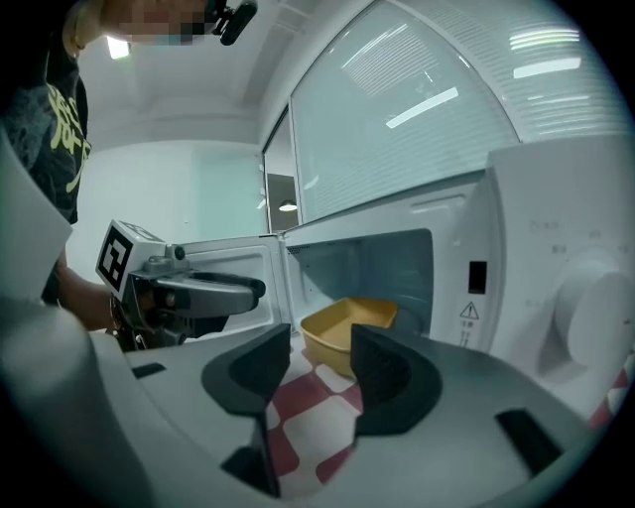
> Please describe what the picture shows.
A gripper's dark jaws face a yellow container at an open white microwave on a red-and-white checked surface, while a person on the left holds another gripper device near the microwave door.
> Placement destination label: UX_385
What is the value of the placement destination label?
UX_385
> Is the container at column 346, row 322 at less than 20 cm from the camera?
no
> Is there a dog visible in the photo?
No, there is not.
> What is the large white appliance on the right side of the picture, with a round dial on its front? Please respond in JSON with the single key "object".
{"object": "microwave oven"}
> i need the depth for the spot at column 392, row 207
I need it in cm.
12.4
